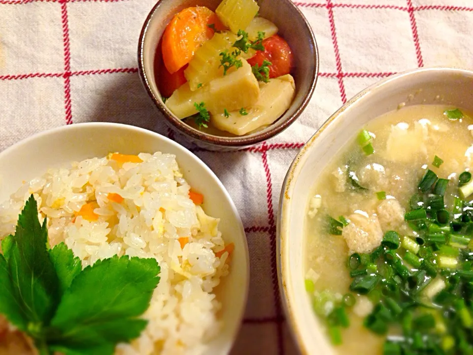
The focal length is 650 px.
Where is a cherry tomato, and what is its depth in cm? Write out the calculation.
Position in the image: (275, 56)
Endpoints: (262, 44), (290, 70)
Size in the image = sqrt((290 - 262)^2 + (70 - 44)^2) = 38 px
Real size: about 1.8 cm
Depth = focal length * real size / size in the image = 650 * 1.8 / 38 = 30.8 cm
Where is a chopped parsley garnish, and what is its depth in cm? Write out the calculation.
Position in the image: (249, 43)
Endpoints: (235, 42), (262, 42)
Size in the image = 262 - 235 = 27 px
Real size: about 1.3 cm
Depth = focal length * real size / size in the image = 650 * 1.3 / 27 = 31.3 cm
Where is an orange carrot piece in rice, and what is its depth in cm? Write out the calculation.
Position in the image: (125, 158)
Endpoints: (110, 157), (142, 160)
Size in the image = sqrt((142 - 110)^2 + (160 - 157)^2) = 32 px
Real size: about 1.5 cm
Depth = focal length * real size / size in the image = 650 * 1.5 / 32 = 30.5 cm
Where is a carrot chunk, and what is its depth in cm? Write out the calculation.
Position in the image: (186, 35)
Endpoints: (164, 64), (208, 9)
Size in the image = sqrt((208 - 164)^2 + (64 - 9)^2) = 70 px
Real size: about 3.3 cm
Depth = focal length * real size / size in the image = 650 * 3.3 / 70 = 30.6 cm
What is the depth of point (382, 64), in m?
0.357
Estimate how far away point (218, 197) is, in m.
0.292
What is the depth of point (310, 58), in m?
0.309
